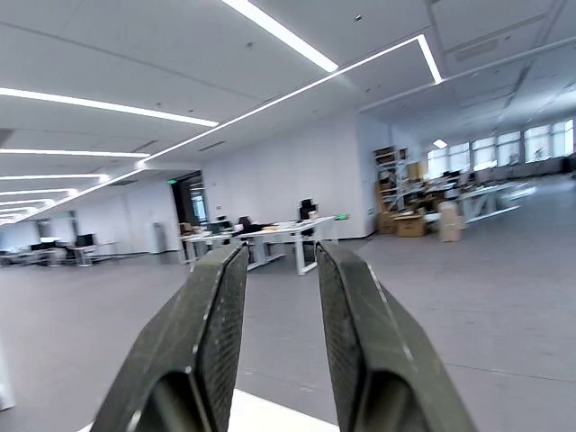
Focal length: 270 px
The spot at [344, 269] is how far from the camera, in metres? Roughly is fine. Around 0.07 metres.
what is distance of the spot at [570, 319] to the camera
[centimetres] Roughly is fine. Roughly 153 centimetres from the viewpoint.
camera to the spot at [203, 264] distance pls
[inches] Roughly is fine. 3 inches from the camera.
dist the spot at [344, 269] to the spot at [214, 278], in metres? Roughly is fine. That's roughly 0.03 metres.
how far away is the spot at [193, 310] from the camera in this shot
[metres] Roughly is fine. Looks like 0.06 metres.
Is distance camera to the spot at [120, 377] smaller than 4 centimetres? No.
